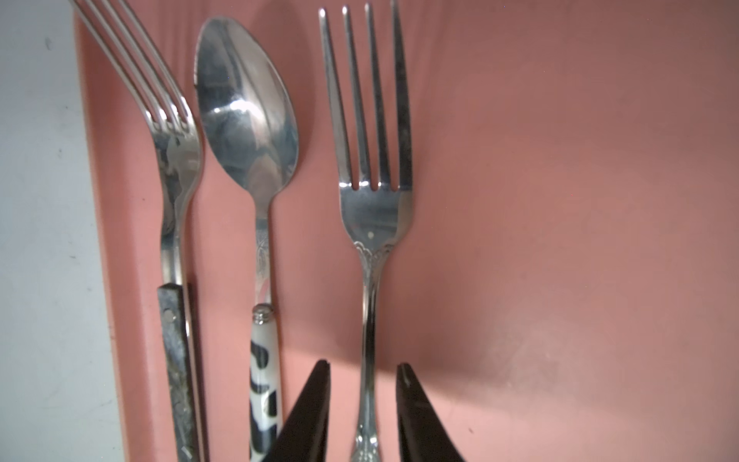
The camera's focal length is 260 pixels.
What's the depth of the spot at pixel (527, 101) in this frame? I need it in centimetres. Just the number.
8.0

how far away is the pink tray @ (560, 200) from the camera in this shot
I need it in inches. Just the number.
3.2

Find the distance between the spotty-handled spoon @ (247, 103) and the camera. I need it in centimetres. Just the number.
8.6

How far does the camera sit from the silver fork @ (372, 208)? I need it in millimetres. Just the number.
93

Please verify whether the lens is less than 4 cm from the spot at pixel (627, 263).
no

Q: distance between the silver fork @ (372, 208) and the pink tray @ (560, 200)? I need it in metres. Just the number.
0.060

